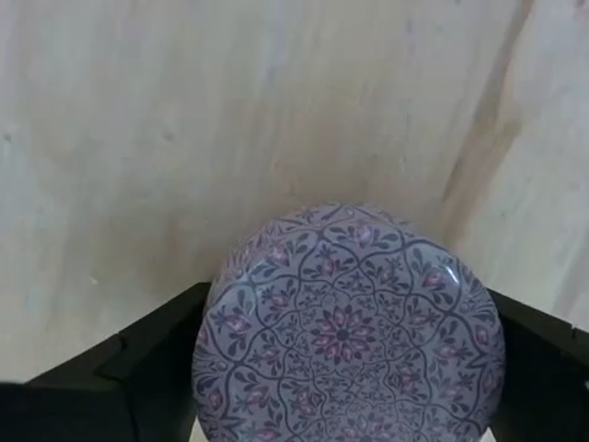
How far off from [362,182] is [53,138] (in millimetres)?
79

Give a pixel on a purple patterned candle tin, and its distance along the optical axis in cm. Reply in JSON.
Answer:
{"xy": [349, 322], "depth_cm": 7.1}

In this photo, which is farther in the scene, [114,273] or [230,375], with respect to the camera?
[114,273]

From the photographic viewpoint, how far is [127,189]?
0.335 ft

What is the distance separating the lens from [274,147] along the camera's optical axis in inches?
4.05

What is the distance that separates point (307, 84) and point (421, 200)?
0.144ft

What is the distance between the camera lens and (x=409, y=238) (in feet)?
0.23

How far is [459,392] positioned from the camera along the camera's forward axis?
0.07m

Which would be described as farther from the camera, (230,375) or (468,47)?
(468,47)

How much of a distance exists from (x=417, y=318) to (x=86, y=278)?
0.283ft

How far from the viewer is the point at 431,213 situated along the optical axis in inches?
4.37

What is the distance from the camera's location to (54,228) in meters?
0.10

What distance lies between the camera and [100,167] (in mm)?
100

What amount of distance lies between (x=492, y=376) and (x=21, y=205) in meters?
0.12

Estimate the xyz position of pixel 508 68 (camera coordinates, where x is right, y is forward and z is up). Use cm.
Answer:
(5.6, 10.4, 4.0)

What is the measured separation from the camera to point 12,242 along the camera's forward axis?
0.10 m

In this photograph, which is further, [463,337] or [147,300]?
[147,300]

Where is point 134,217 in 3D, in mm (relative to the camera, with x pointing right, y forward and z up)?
(-42, 104, 1)
